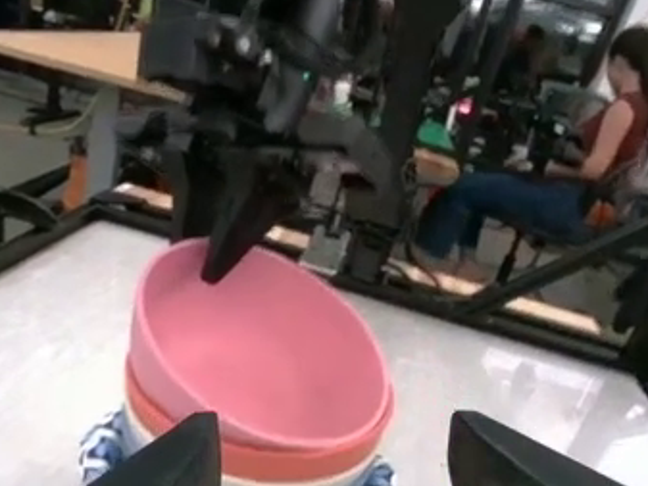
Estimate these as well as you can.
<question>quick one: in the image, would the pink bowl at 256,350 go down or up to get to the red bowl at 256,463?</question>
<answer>down</answer>
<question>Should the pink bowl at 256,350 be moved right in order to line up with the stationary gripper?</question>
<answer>yep</answer>
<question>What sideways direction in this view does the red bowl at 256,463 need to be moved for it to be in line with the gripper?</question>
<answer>right</answer>
